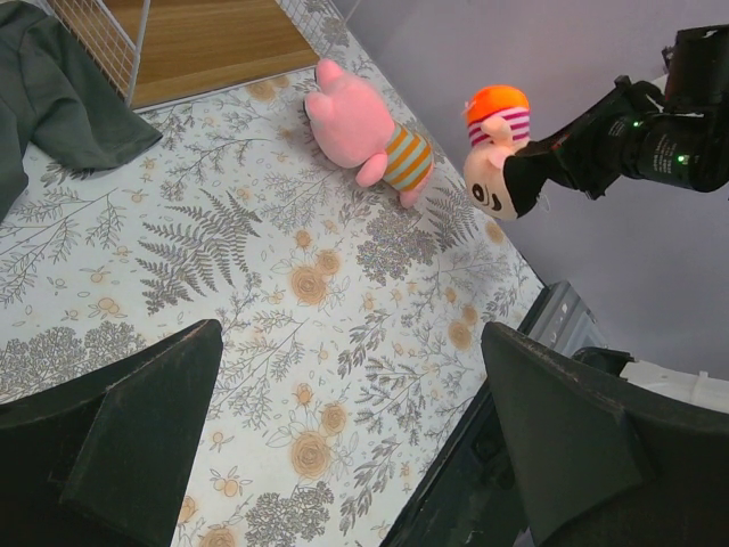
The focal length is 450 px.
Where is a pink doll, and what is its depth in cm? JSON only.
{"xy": [355, 130], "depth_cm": 52.3}
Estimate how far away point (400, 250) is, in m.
0.584
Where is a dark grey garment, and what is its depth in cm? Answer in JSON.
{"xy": [59, 105], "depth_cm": 38.0}
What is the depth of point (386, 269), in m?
0.555
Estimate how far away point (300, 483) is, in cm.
39.8
